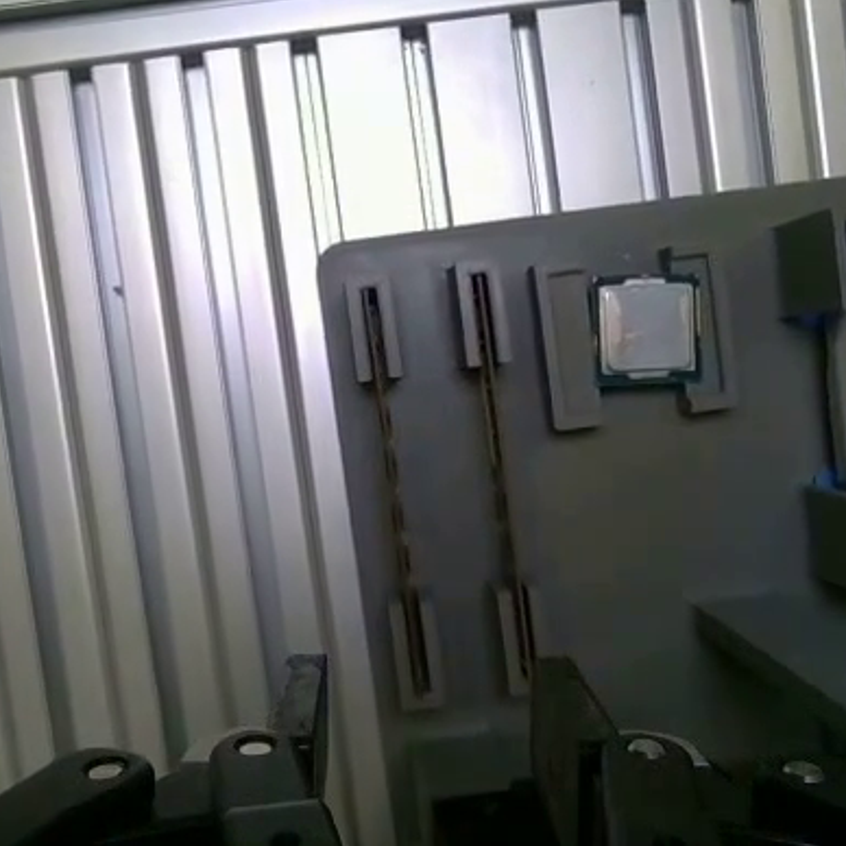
Would the square silver processor chip make it through a 8.2 centimetres-wide passage? Answer: yes
What depth does the camera see the square silver processor chip at? Answer: about 28.9 centimetres
